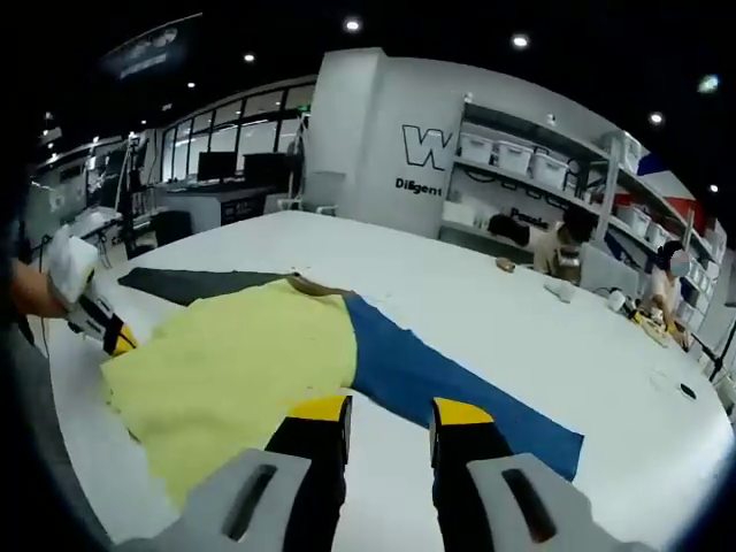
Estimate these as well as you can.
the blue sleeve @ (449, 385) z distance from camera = 28.4cm
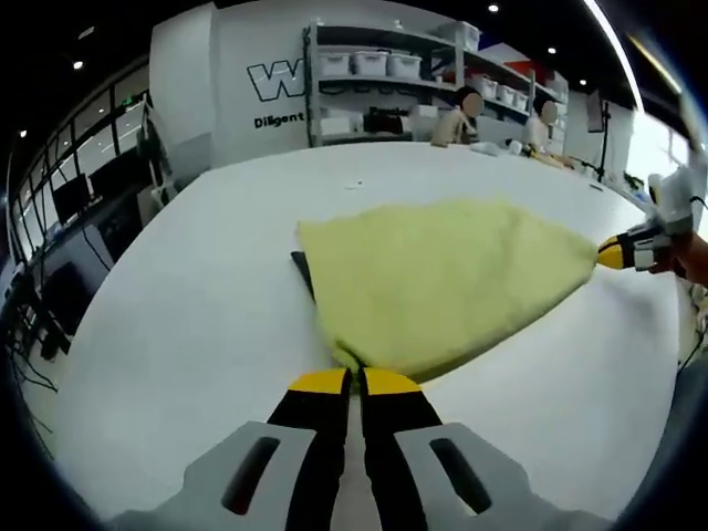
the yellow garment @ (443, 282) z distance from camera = 18.3cm
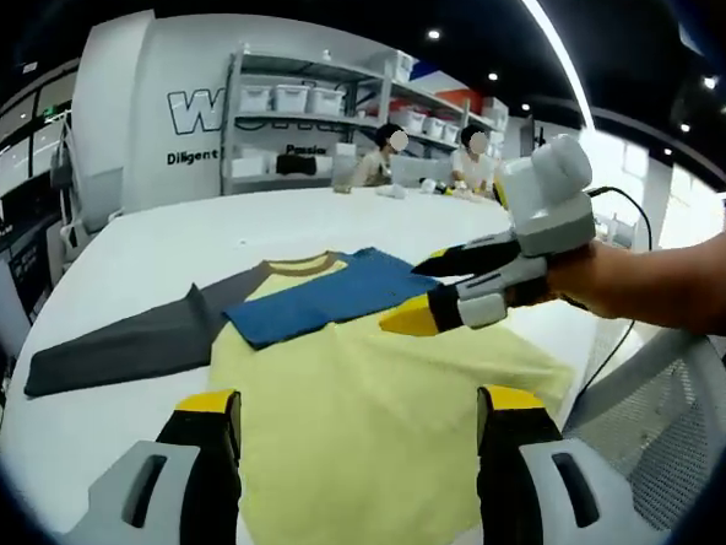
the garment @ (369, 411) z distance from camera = 19.8cm
